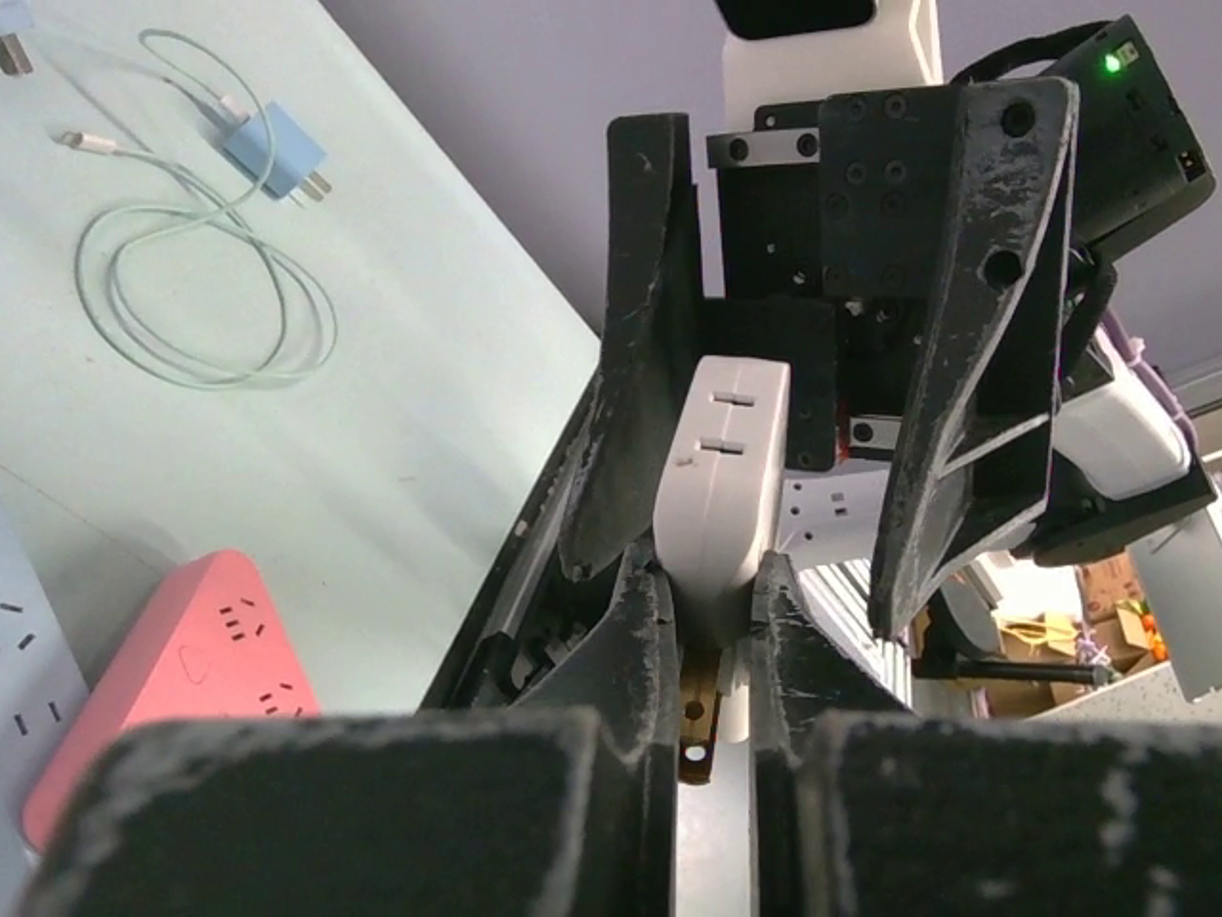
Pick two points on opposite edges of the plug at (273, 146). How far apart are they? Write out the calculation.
Physical size ≈ 4.5 cm
Edges: (247, 173), (297, 123)
Size in pixels = √((297 − 247)² + (173 − 123)²) = 71 px
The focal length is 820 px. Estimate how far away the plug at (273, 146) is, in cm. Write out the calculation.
Distance from the camera = focal length × physical size ÷ size in pixels = 820 × 4.5 ÷ 71 = 52.0 cm
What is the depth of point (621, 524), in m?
0.194
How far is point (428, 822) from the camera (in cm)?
3.2
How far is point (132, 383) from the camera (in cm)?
39.6
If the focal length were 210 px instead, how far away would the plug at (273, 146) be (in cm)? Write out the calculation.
Distance from the camera = focal length × physical size ÷ size in pixels = 210 × 4.5 ÷ 71 = 13.3 cm
